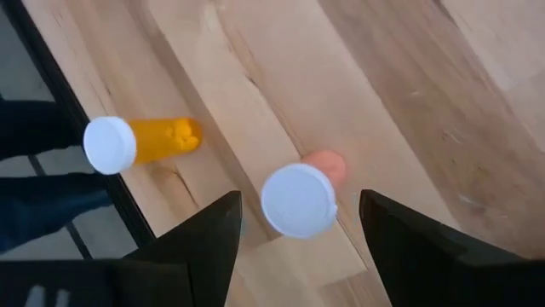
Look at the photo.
The scene depth at the pink bottle @ (300, 198) is ten centimetres.
